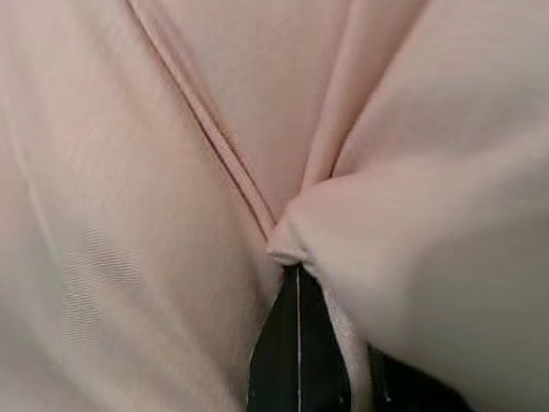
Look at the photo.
[request] Along the viewing direction, how far away is the spot at [113, 240]?
[reply] 86 millimetres.
[request] Along the viewing direction, how far away is the spot at [206, 125]?
[reply] 88 millimetres.
[request] Along the viewing direction, how far away is the spot at [198, 278]?
[reply] 84 millimetres.
[request] Along the viewing direction, how far away is the spot at [285, 169]?
[reply] 89 millimetres.
[request] Along the viewing direction, how far away is the spot at [214, 243]?
[reply] 86 millimetres.
[request] Along the viewing direction, how far away is the spot at [87, 169]?
[reply] 90 millimetres.
[request] What depth does the camera see the spot at [251, 237] at?
[reply] 89 millimetres.
